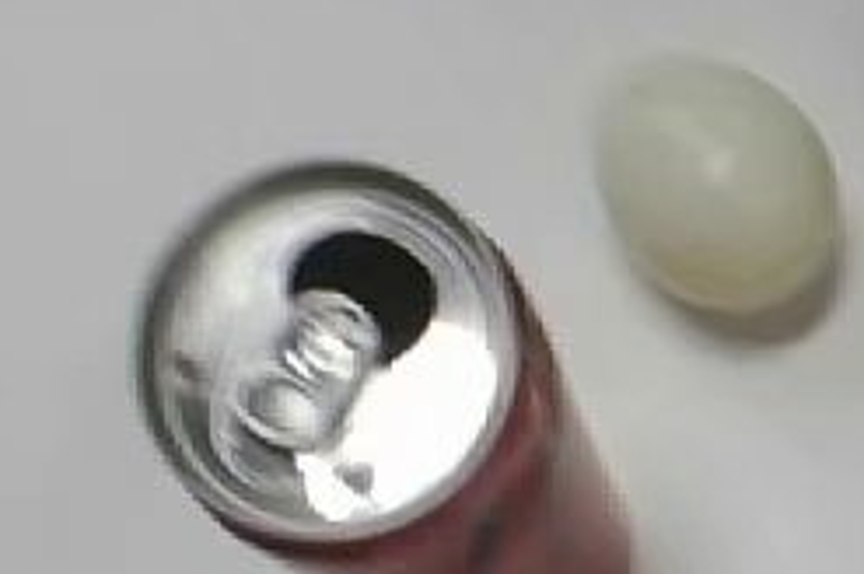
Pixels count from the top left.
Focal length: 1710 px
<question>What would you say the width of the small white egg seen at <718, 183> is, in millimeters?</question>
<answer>Roughly 45 millimeters.</answer>
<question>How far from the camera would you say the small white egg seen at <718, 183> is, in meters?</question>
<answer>That's 0.32 meters.</answer>
